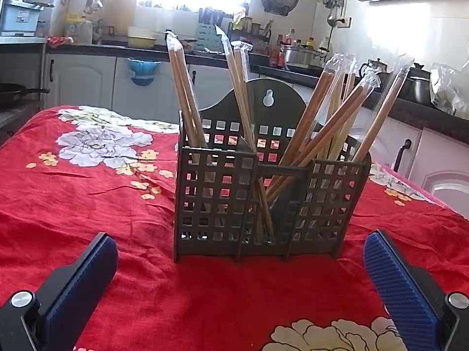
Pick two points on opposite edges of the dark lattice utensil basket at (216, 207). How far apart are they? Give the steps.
Actual size: about 17.5 cm
Edges: (271, 80), (272, 255)
Size in the image = sqrt((272 - 271)^2 + (255 - 80)^2) = 175 px
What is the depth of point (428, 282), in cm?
7.2
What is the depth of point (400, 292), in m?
0.077
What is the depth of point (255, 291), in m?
0.232
